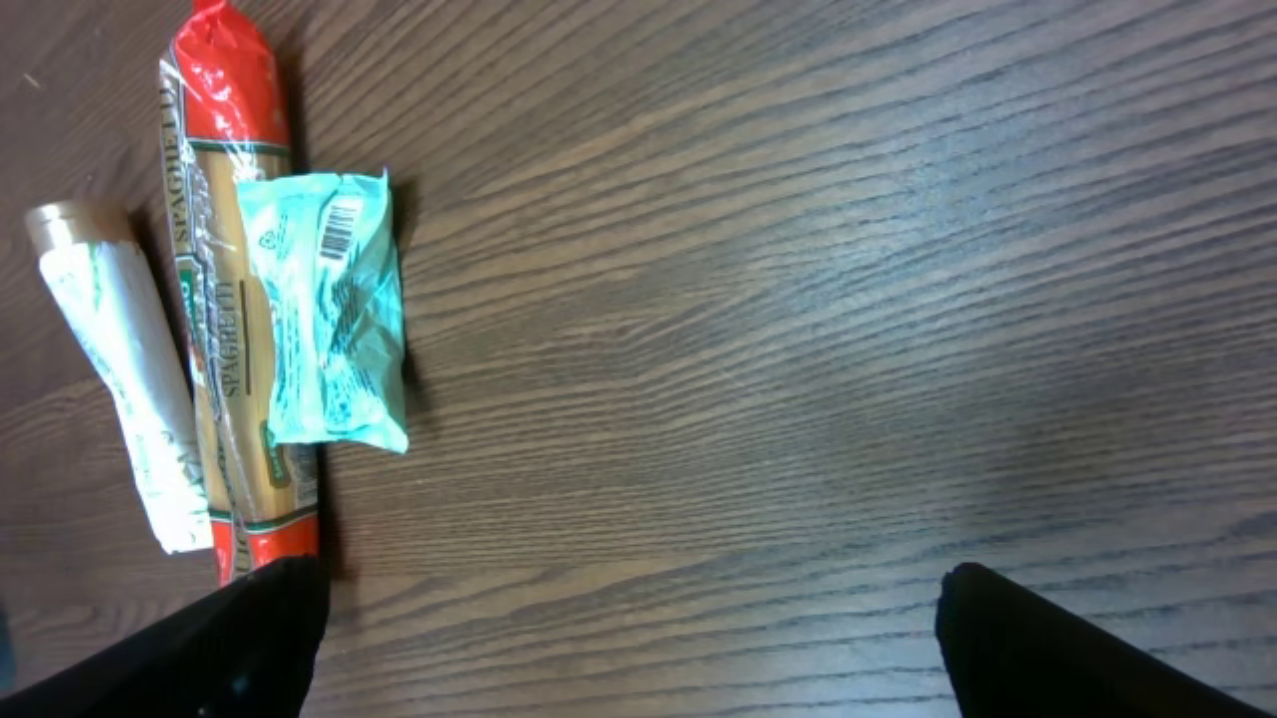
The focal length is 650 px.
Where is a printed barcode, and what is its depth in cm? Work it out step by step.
Location: (344, 210)
Edge pixels: (330, 257), (348, 198)
Size in pixels = √((348 - 330)² + (257 - 198)²) = 62 px
Real size ≈ 2.7 cm
Distance = focal length × real size / size in pixels = 650 × 2.7 / 62 = 28.3 cm
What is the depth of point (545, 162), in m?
0.26
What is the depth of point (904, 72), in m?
0.20
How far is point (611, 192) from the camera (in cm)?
24.7
